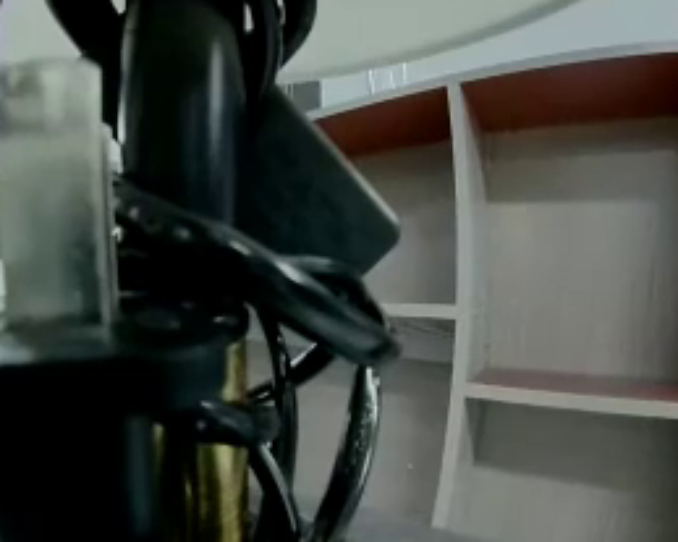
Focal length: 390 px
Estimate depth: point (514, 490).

16.8 in.

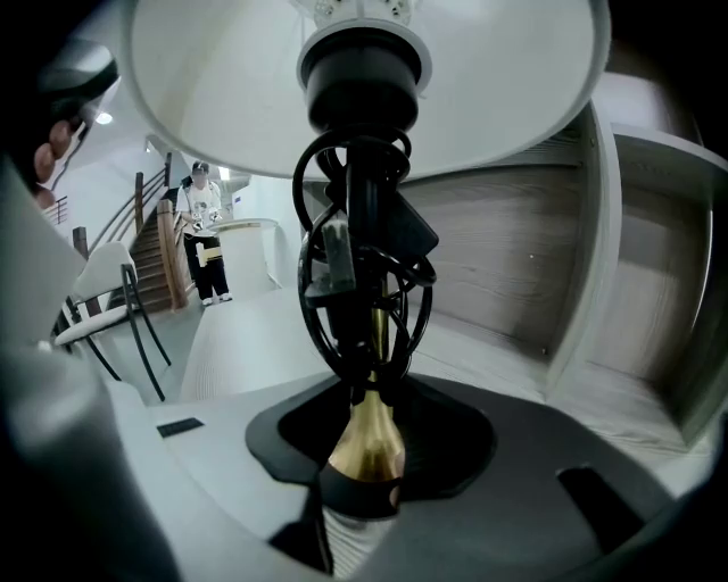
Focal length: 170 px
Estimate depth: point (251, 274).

42.1 in.

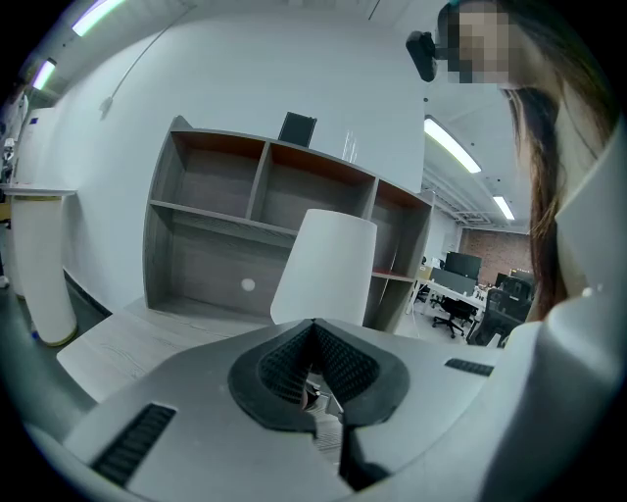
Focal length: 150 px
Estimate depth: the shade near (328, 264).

6.9 in.

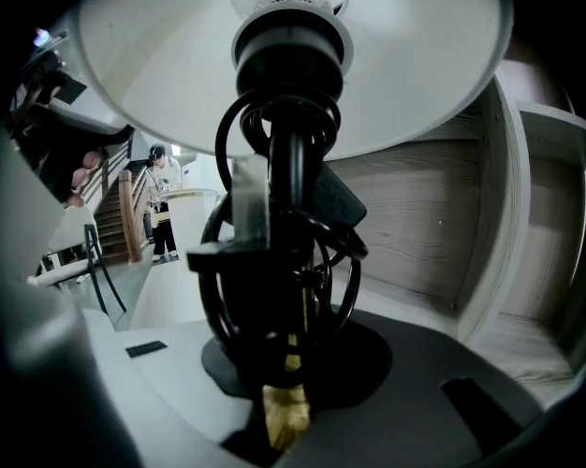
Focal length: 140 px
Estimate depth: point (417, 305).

7.0 in.

